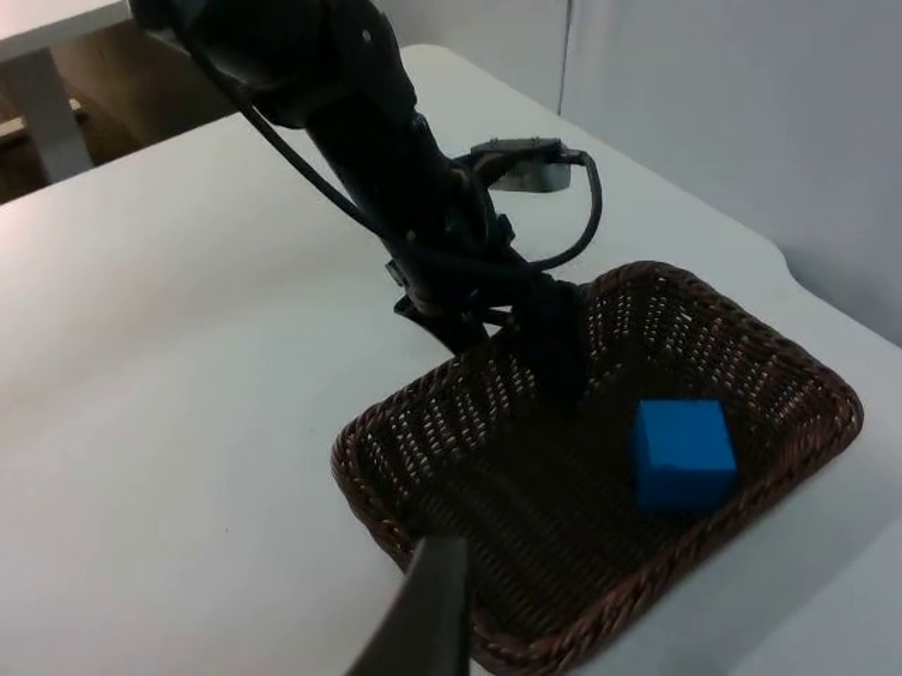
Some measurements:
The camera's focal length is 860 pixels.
### Would the small blue cube at (x=681, y=437) make it through a 3 cm-wide passage? Write 1 for yes and 0 for no.
0

### Distance of the small blue cube at (x=681, y=437) from the lens? [cm]
51.2 cm

